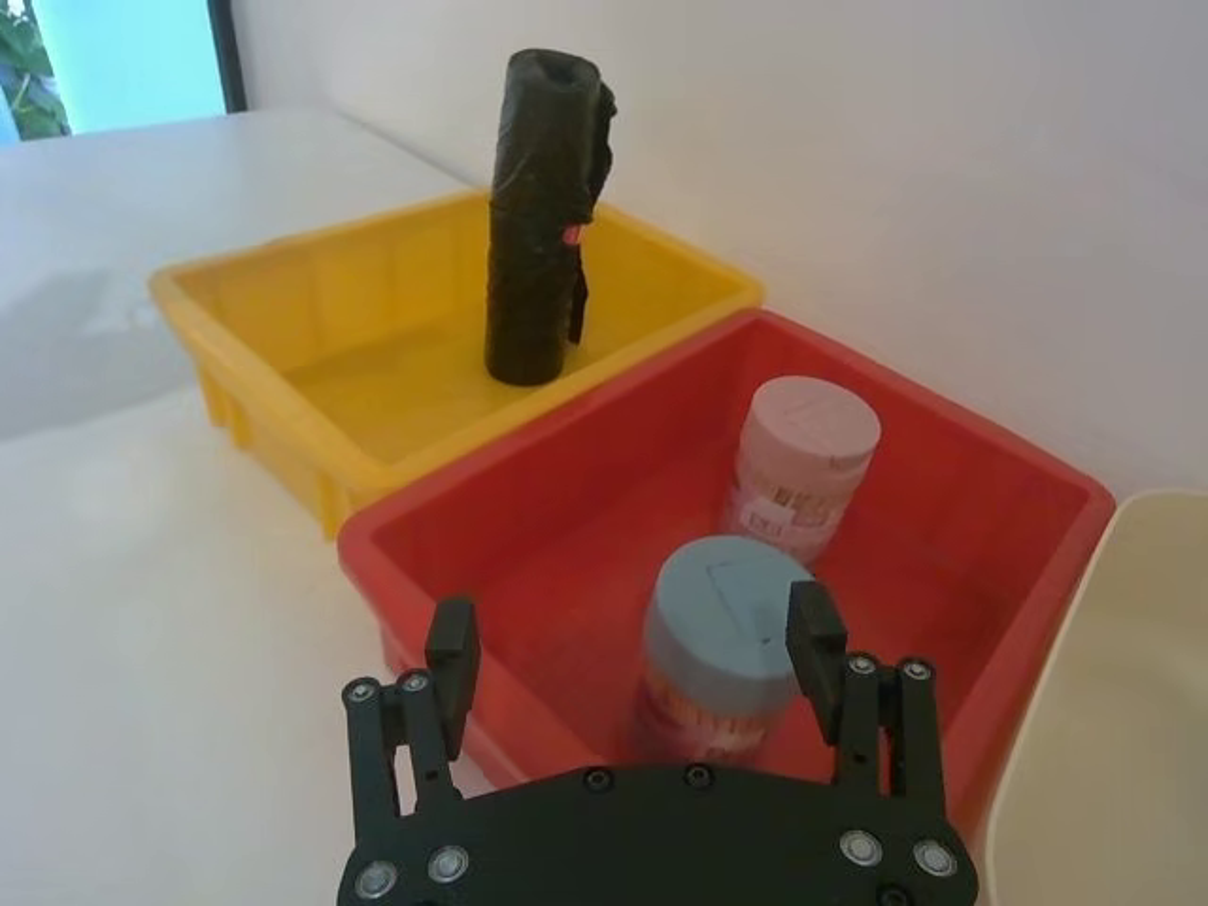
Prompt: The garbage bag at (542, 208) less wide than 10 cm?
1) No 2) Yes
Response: 2

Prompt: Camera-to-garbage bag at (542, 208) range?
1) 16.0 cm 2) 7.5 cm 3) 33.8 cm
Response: 3

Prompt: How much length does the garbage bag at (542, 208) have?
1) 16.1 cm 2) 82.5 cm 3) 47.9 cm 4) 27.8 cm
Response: 1

